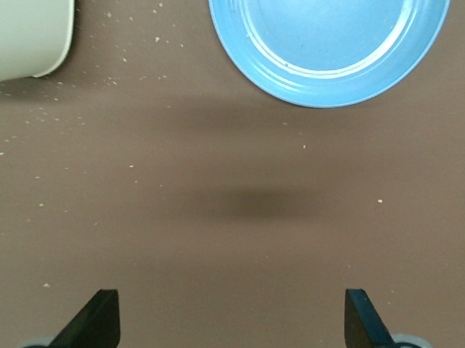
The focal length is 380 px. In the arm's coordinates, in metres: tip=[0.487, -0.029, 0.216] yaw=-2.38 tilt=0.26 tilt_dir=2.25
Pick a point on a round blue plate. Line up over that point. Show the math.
Round blue plate: at (329, 0)
Spot straight below the gripper: (251, 138)
Gap right in the picture ≈ 0.071 m
Gap up in the picture ≈ 0.126 m
Picture right, in the arm's axes = (cos(yaw), sin(yaw)) = (cos(-2.38), sin(-2.38)) = (-0.724, -0.690)
Picture up, in the arm's axes = (-sin(yaw), cos(yaw)) = (0.690, -0.724)
Move = gap right * picture right + gap up * picture up = 0.071 * (-0.724, -0.690) + 0.126 * (0.690, -0.724) = (0.036, -0.140) m
Goal = tip + move = (0.487, -0.029) + (0.036, -0.140) = (0.523, -0.169) m
Length of the move = sqrt(0.036^2 + (-0.140)^2) = 0.145 m
Lined up before the move (within 0.02 m)? 0.145 >= 0.02, so no
